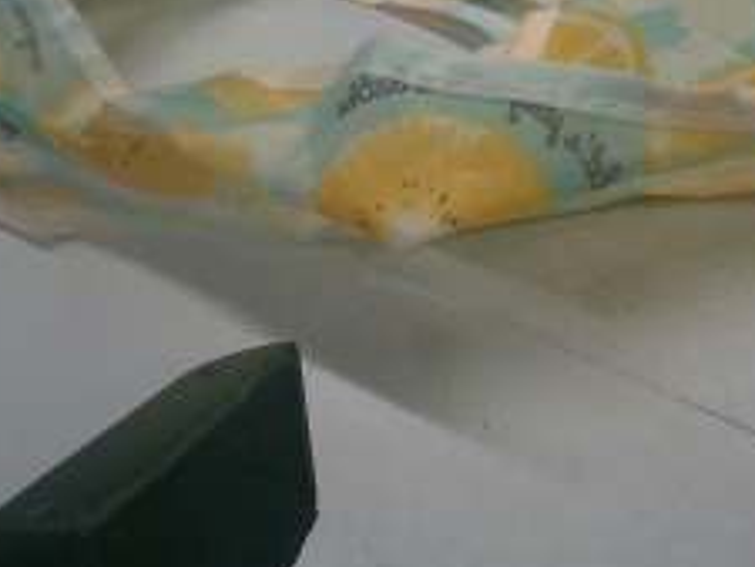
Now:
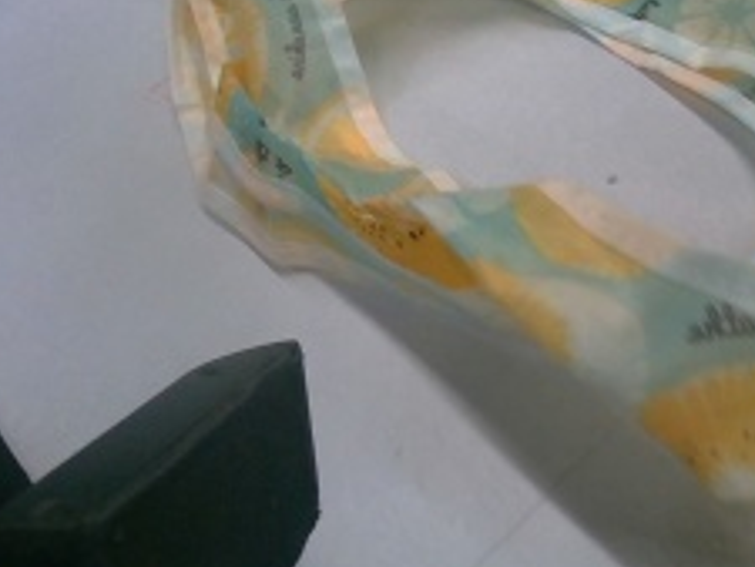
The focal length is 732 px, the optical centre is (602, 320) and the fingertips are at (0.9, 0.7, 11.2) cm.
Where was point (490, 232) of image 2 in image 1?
[180, 104]
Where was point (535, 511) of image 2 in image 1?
[306, 381]
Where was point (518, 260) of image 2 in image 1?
[208, 120]
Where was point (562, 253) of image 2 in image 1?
[251, 108]
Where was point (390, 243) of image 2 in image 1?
[117, 164]
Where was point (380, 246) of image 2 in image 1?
[114, 174]
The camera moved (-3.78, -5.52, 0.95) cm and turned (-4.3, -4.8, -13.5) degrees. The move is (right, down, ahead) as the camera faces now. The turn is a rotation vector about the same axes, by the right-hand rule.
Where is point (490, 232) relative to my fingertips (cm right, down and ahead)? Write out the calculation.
Same point in image 1: (180, 104)
Lens distortion: small
Corrected for the turn = (180, 104) rotated by (4.3, 4.8, 13.5) degrees = (313, -32)
Shift in y = -32 − 232 = -264 px
Pixels from centre = -32 − 320 = -352 px
Depth = (focal length × move down − pixels from centre × move ahead) ÷ shift = (732 × (-5.52) − (-352) × 0.95) ÷ (-264) = (-4040.64 − (-334.4)) ÷ (-264) = -3706.24 ÷ (-264) = 14.0 cm
Right of the camera = (x − centre x) × depth ÷ focal length = (490 − 602) × 14.0 ÷ 732 = -2.1 cm
Down from the camera = (y − centre y) × depth ÷ focal length = (232 − 320) × 14.0 ÷ 732 = -1.7 cm
From the fingertips = (right, down, depth) − fingertips = (-2.1, -1.7, 14.0) − (0.9, 0.7, 11.2) = (-3.0, -2.4, 2.8) cm
Between the fingers? no
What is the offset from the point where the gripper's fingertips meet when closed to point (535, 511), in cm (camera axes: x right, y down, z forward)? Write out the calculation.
Same point in image 1: (306, 381)
Lens distortion: small
Corrected for the turn = (306, 381) rotated by (4.3, 4.8, 13.5) degrees = (375, 264)
Shift in y = 264 − 511 = -247 px
Pixels from centre = 264 − 320 = -56 px
Depth = (focal length × move down − pixels from centre × move ahead) ÷ shift = (732 × (-5.52) − (-56) × 0.95) ÷ (-247) = (-4040.64 − (-53.2)) ÷ (-247) = -3987.44 ÷ (-247) = 16.1 cm
Right of the camera = (x − centre x) × depth ÷ focal length = (535 − 602) × 16.1 ÷ 732 = -1.5 cm
Down from the camera = (y − centre y) × depth ÷ focal length = (511 − 320) × 16.1 ÷ 732 = 4.2 cm
From the fingertips = (right, down, depth) − fingertips = (-1.5, 4.2, 16.1) − (0.9, 0.7, 11.2) = (-2.4, 3.5, 4.9) cm
Between the fingers? no
